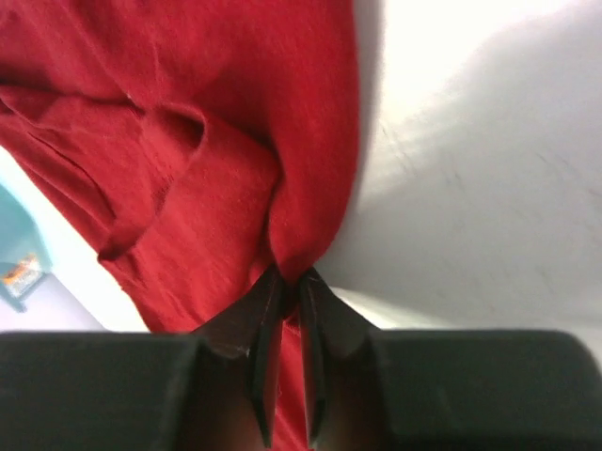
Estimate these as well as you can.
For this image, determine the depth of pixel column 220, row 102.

It's 109 mm away.

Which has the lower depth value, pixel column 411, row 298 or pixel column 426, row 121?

pixel column 426, row 121

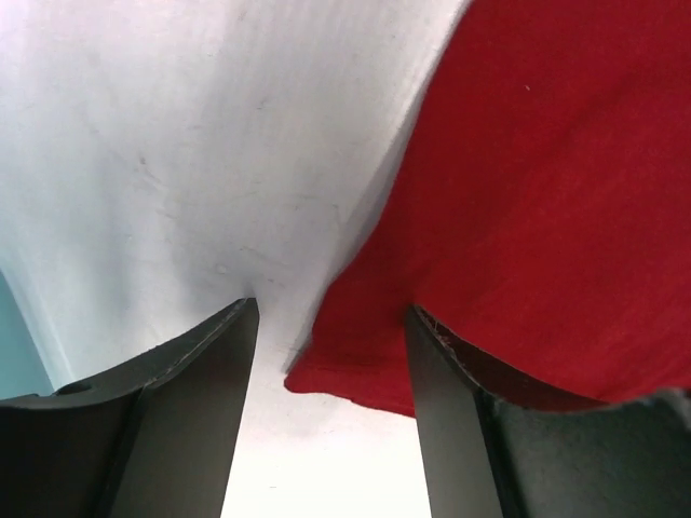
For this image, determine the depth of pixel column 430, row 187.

It's 130 mm away.

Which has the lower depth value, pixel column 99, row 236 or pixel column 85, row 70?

pixel column 85, row 70

